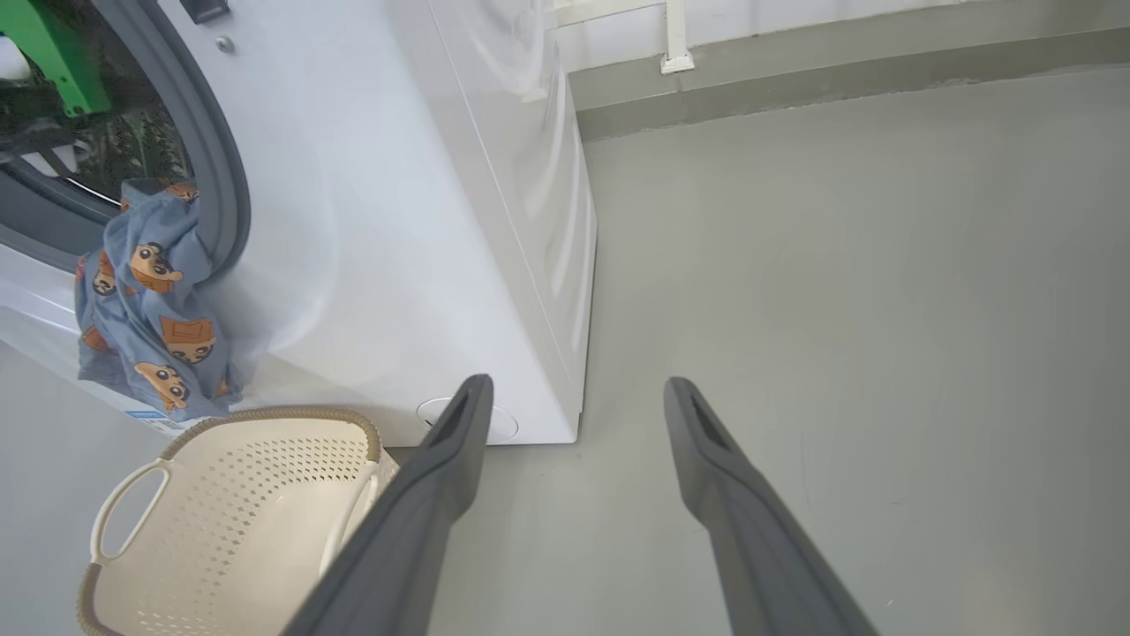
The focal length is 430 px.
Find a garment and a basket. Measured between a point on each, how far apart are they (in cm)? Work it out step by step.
Garment: at (154, 352), depth: about 31.3 cm
Basket: at (268, 471), depth: about 51.9 cm
Offset in the image plane: about 17.3 cm
Depth offset = 51.9 - 31.3 = 20.6 cm
Total distance = sqrt(offset in the image plane^2 + depth offset^2) = sqrt(17.3^2 + 20.6^2) = 26.9 cm
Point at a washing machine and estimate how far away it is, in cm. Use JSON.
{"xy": [378, 153], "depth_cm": 22.2}
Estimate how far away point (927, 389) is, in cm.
42.8
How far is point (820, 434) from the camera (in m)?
0.43
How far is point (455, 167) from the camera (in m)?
0.23
